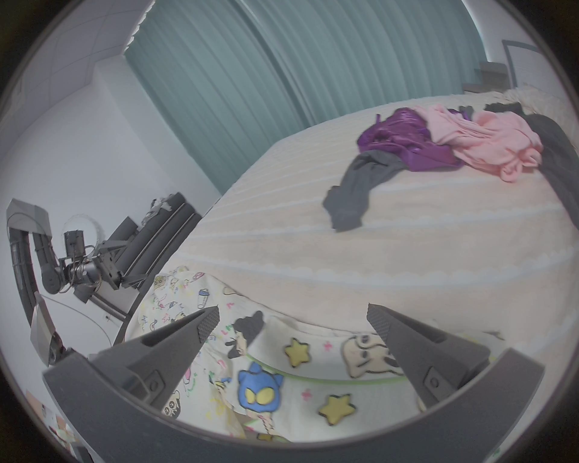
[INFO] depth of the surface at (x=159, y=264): 1.30m.
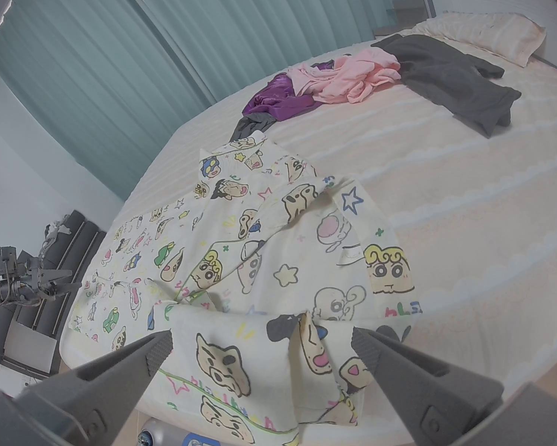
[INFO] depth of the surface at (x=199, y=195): 0.35m.
